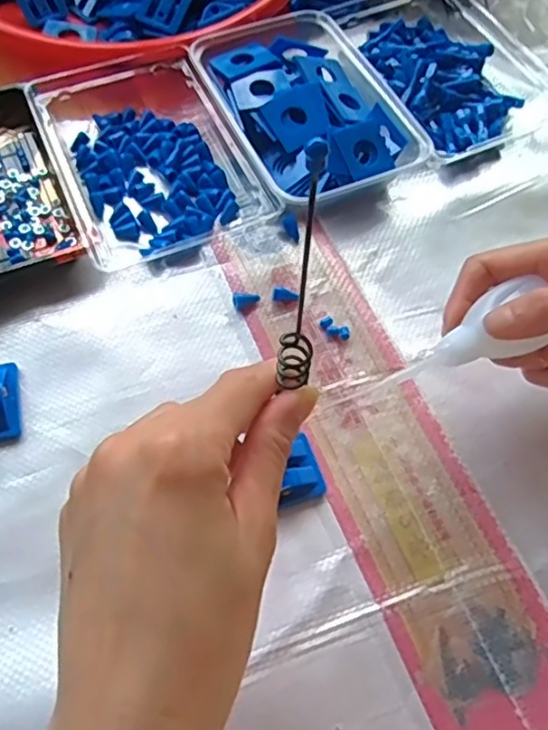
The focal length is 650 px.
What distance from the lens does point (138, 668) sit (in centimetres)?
18.5

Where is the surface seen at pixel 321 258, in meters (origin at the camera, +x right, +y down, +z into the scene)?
(0.031, -0.069, 0.415)

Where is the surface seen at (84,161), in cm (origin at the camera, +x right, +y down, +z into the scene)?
(-13.3, -14.2, 43.5)

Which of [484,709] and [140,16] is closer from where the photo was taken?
[484,709]

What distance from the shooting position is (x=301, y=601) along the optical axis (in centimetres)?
31.7

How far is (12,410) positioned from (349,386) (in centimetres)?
18.7

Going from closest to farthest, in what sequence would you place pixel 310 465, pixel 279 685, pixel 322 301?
1. pixel 279 685
2. pixel 310 465
3. pixel 322 301

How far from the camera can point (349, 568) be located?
0.327 m

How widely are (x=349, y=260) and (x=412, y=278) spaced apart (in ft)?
0.135

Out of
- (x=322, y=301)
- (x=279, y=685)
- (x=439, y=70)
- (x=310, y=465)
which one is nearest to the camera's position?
(x=279, y=685)

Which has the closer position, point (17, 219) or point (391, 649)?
point (391, 649)

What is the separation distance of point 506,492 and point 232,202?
238mm

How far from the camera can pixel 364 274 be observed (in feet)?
1.342

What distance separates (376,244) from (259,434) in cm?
22.4

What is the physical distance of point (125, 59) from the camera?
1.473 ft

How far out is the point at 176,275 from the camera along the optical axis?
40.2cm

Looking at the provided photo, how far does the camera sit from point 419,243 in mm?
421

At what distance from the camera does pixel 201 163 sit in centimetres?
43.4

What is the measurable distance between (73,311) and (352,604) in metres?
0.223

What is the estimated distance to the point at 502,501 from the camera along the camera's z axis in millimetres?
348

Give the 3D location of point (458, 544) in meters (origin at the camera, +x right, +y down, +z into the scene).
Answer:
(0.091, 0.088, 0.336)

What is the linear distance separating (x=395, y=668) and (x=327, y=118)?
322mm

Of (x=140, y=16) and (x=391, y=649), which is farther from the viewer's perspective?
(x=140, y=16)
